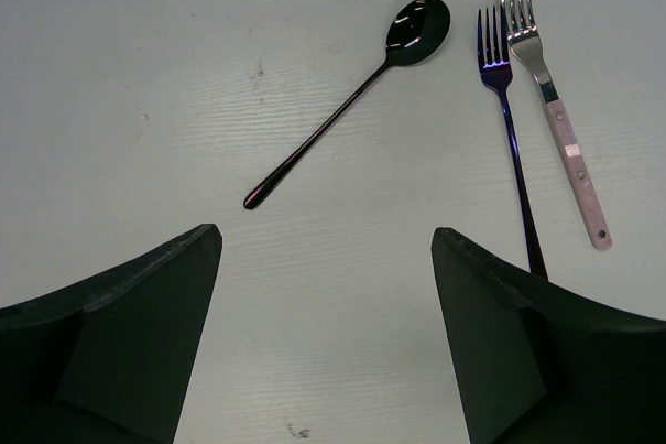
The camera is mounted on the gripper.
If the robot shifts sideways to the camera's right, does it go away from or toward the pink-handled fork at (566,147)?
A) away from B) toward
B
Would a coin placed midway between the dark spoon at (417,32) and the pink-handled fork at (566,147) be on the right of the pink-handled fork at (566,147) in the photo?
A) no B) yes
A
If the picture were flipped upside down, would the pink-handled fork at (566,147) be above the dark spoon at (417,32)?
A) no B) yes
B
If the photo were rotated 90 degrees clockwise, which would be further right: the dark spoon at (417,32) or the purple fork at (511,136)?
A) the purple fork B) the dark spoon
B
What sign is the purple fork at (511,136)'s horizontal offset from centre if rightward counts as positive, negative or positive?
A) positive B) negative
A
